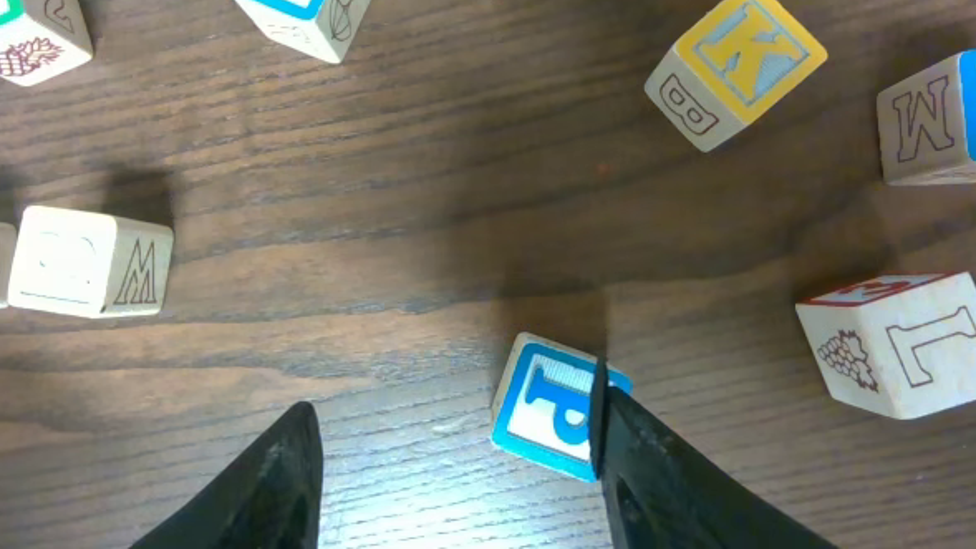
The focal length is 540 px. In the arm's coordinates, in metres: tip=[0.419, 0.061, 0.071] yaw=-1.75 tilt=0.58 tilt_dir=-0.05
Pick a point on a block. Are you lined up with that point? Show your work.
Block: pixel (746, 53)
Going straight down, the gripper lands at: (466, 392)
Offset right in the image ≈ 0.076 m
Offset up in the image ≈ 0.094 m
Image right, in the arm's axes = (cos(yaw), sin(yaw)) = (cos(-1.75), sin(-1.75)) = (-0.178, -0.984)
Image up, in the arm's axes = (-sin(yaw), cos(yaw)) = (0.984, -0.178)
Move = offset right * image right + offset up * image up = 0.076 * (-0.178, -0.984) + 0.094 * (0.984, -0.178) = (0.079, -0.092) m
New position = tip + move = (0.419, 0.061) + (0.079, -0.092) = (0.498, -0.031) m
Distance to move = sqrt(0.079^2 + (-0.092)^2) = 0.121 m
Lined up (within 0.02 m)? 0.121 >= 0.02, so no
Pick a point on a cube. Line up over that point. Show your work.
Cube: pixel (541, 408)
Going straight down, the gripper lands at: (466, 392)
Offset right in the image ≈ 0.020 m
Offset up in the image ≈ 0.000 m
Image right, in the arm's axes = (cos(yaw), sin(yaw)) = (cos(-1.75), sin(-1.75)) = (-0.178, -0.984)
Image up, in the arm's axes = (-sin(yaw), cos(yaw)) = (0.984, -0.178)
Move = offset right * image right + offset up * image up = 0.020 * (-0.178, -0.984) + 0.000 * (0.984, -0.178) = (-0.004, -0.020) m
New position = tip + move = (0.419, 0.061) + (-0.004, -0.020) = (0.415, 0.041) m
Distance to move = sqrt((-0.004)^2 + (-0.020)^2) = 0.02040 m
Lined up before the move (within 0.02 m)? 0.02040 >= 0.02, so no
